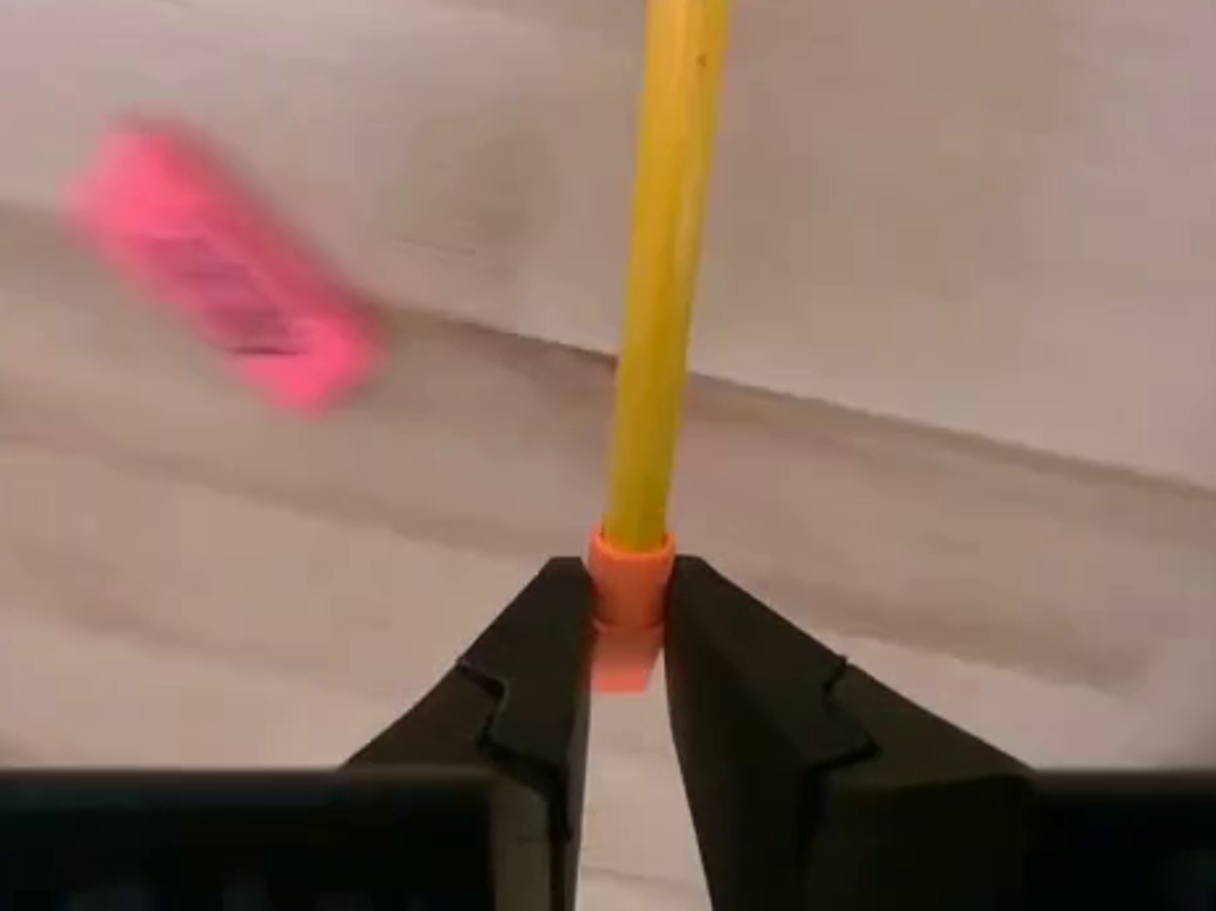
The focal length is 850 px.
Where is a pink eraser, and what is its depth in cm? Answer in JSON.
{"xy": [211, 255], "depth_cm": 13.3}
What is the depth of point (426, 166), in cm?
12.5
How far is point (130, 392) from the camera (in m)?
0.152
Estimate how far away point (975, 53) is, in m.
0.108
